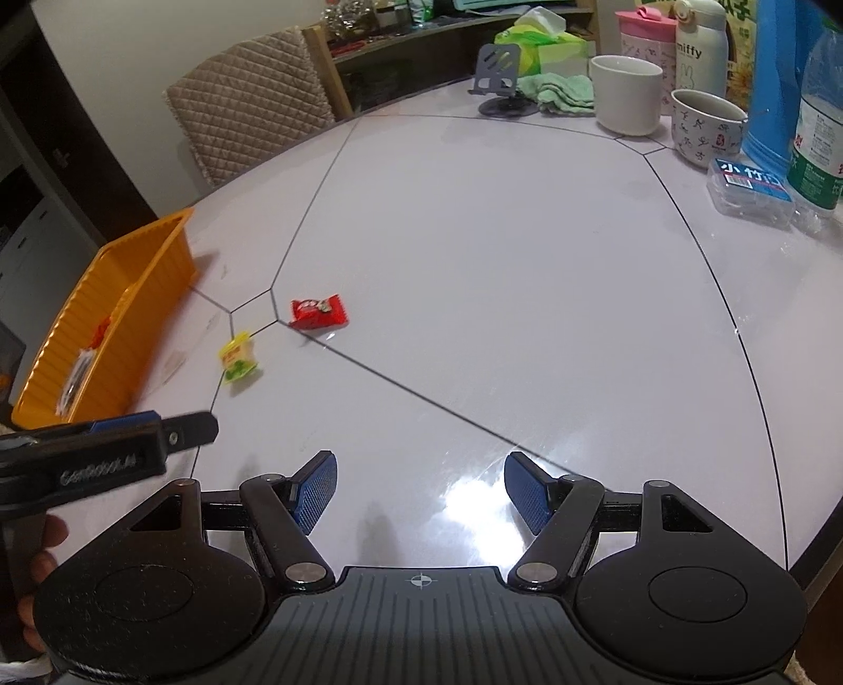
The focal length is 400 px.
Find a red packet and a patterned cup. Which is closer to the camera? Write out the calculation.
Red packet: pixel (319, 312), depth ~ 27.7 cm
Patterned cup: pixel (706, 127), depth ~ 24.8 cm
Compare the depths: 24.8 < 27.7
Answer: patterned cup
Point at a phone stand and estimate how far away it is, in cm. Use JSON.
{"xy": [498, 68], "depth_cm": 38.4}
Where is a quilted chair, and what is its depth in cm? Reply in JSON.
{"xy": [253, 94], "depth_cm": 85.2}
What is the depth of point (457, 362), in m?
0.244
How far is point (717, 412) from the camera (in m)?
0.181
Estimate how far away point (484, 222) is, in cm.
31.3
